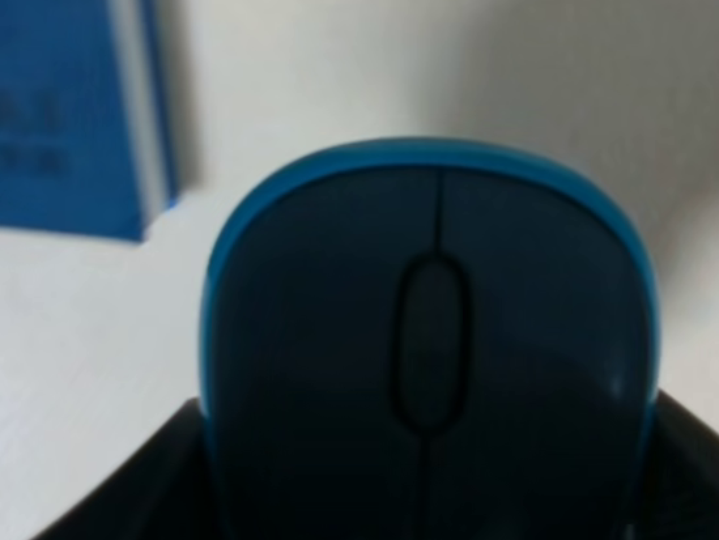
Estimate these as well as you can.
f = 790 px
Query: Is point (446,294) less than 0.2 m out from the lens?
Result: yes
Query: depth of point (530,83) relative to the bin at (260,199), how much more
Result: I can't spot any bin.
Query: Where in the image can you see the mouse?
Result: (432,357)
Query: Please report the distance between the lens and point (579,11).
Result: approximately 0.158 m
